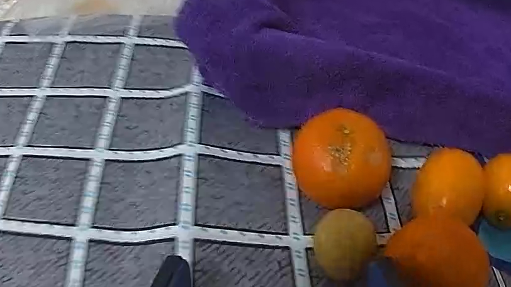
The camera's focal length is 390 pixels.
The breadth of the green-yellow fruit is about 0.9 inches.
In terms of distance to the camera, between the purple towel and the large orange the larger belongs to the purple towel.
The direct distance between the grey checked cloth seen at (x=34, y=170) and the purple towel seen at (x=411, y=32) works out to 9.6 inches.
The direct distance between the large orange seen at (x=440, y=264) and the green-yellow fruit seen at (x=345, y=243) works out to 1.3 inches.
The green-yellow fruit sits 5.1 inches from the camera.
